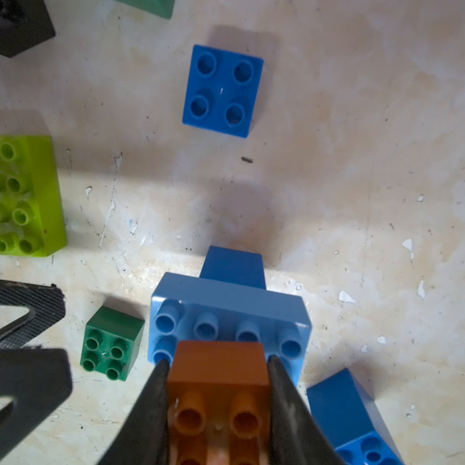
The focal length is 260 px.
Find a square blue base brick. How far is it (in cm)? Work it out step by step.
Pixel: (225, 73)
Opposite edges: (187, 84), (255, 98)
Span in pixels = sqrt((255 - 187)^2 + (98 - 84)^2) = 69 px
True span: about 3.1 cm
Distance = focal length * true span / span in pixels = 260 * 3.1 / 69 = 11.7 cm
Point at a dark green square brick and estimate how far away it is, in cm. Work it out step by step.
Pixel: (111, 344)
Opposite edges: (84, 334), (137, 353)
Span in pixels = sqrt((137 - 84)^2 + (353 - 334)^2) = 56 px
True span: about 3.4 cm
Distance = focal length * true span / span in pixels = 260 * 3.4 / 56 = 15.8 cm
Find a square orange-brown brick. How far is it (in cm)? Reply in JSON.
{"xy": [217, 378], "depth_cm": 7.8}
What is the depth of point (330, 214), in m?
0.145
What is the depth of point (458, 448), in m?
0.174
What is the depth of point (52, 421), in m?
0.214
